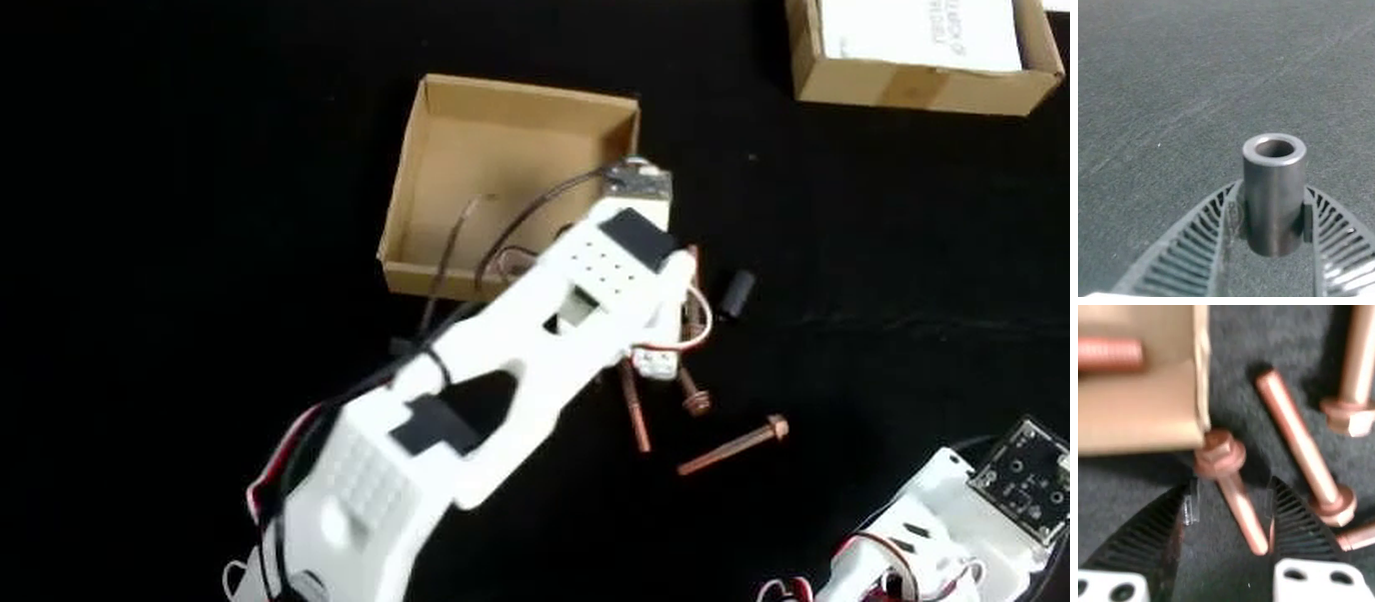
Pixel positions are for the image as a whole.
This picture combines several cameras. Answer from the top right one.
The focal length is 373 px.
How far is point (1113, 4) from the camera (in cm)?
35.2
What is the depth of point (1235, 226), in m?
0.12
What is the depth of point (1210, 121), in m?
0.27
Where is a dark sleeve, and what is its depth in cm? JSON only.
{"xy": [1272, 176], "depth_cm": 11.2}
